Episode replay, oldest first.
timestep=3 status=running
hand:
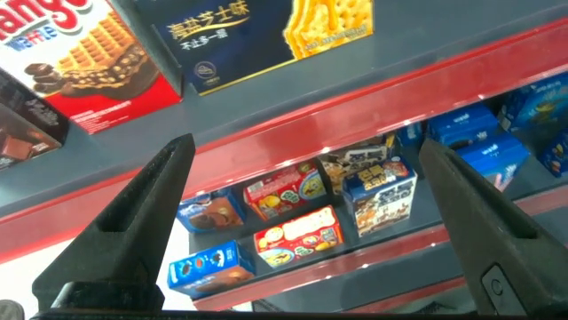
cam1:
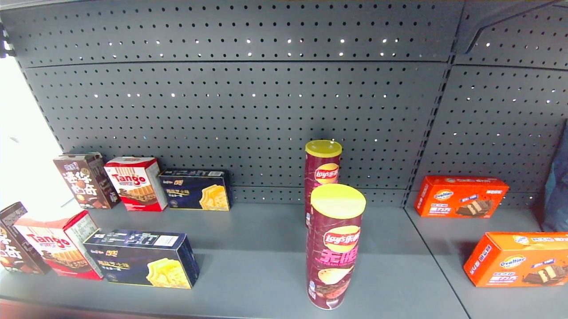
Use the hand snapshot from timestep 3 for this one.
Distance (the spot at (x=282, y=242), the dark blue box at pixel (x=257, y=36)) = 36.4 cm
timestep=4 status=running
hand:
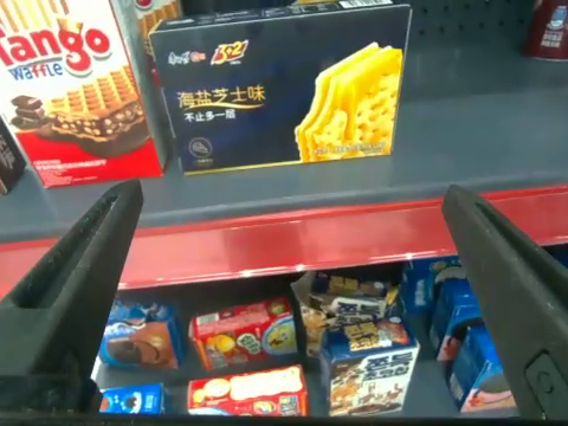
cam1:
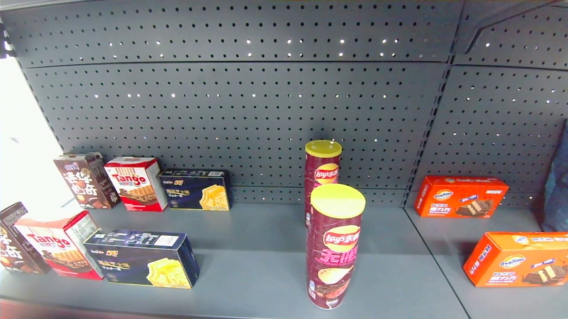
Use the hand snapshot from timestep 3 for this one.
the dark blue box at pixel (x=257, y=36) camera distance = 22.1 cm
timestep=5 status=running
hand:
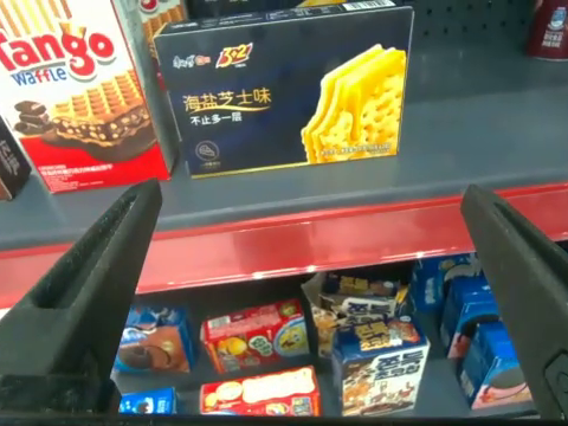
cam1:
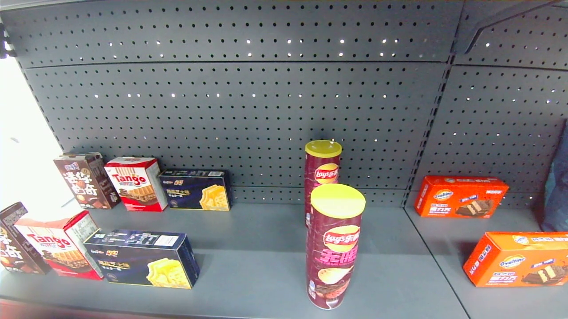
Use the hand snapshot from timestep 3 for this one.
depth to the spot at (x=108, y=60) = 20.9 cm
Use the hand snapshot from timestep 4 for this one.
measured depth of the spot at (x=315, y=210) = 24.9 cm
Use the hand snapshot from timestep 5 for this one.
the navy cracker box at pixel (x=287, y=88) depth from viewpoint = 25.5 cm
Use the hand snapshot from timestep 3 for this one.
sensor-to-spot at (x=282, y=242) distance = 50.0 cm
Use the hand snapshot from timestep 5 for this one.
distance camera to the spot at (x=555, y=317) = 8.1 cm
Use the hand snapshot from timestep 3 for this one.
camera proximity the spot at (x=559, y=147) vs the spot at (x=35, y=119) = the spot at (x=35, y=119)
